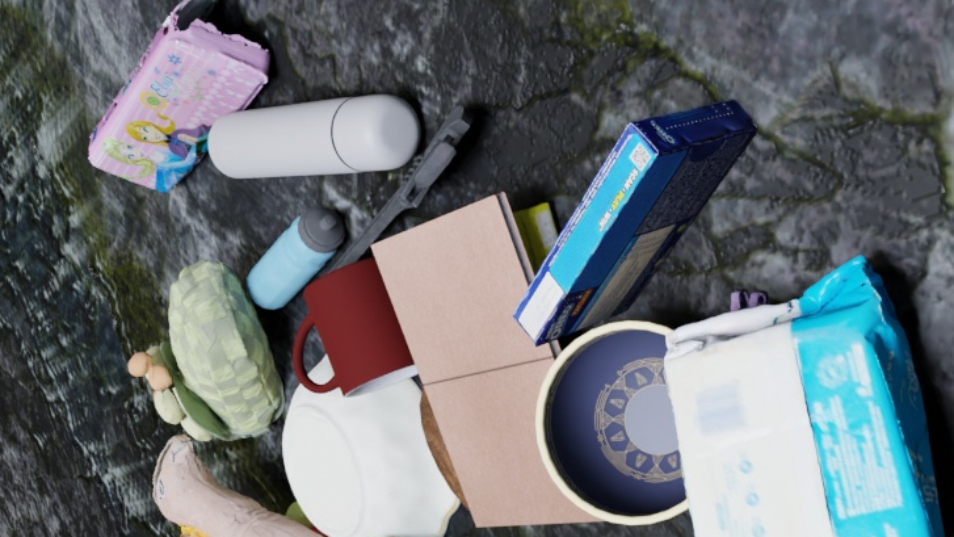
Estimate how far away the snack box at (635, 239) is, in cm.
65.2
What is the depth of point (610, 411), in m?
0.66
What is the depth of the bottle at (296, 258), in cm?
96.1
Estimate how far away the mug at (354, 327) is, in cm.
88.3
